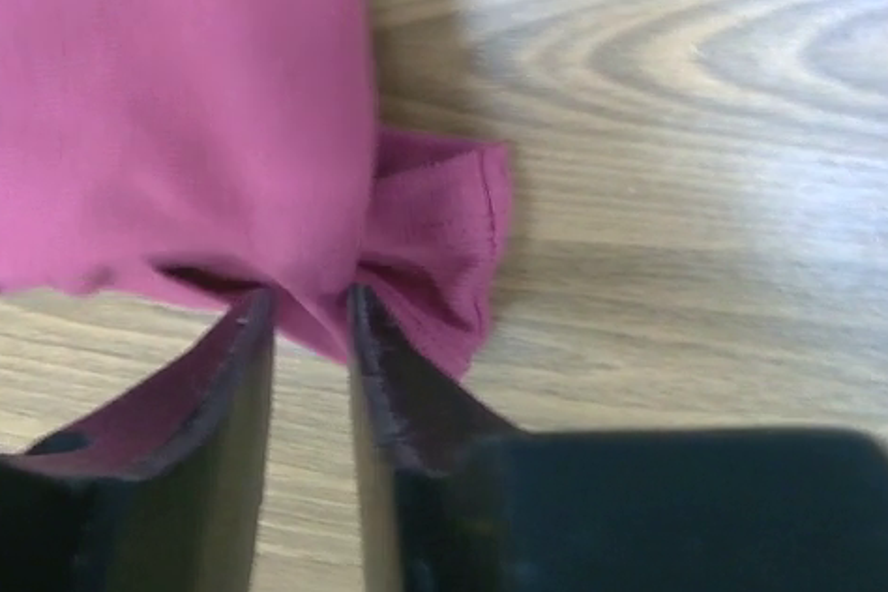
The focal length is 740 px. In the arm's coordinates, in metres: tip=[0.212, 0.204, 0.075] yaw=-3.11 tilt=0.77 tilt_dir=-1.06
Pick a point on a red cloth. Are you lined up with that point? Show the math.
Red cloth: pixel (107, 17)
Where the gripper would land, going straight down: (370, 264)
Error right in the picture ≈ -0.073 m
Error up in the picture ≈ 0.060 m
Picture right, in the arm's axes = (cos(yaw), sin(yaw)) = (cos(-3.11), sin(-3.11)) = (-1.000, -0.032)
Picture up, in the arm's axes = (-sin(yaw), cos(yaw)) = (0.032, -1.000)
Move = error right · picture right + error up · picture up = -0.073 · (-1.000, -0.032) + 0.060 · (0.032, -1.000) = (0.075, -0.058) m
Target = tip + move = (0.212, 0.204) + (0.075, -0.058) = (0.287, 0.146) m
Length of the move = √(0.075² + (-0.058)²) = 0.095 m
Lined up (within 0.02 m)? 0.095 ≥ 0.02, so no
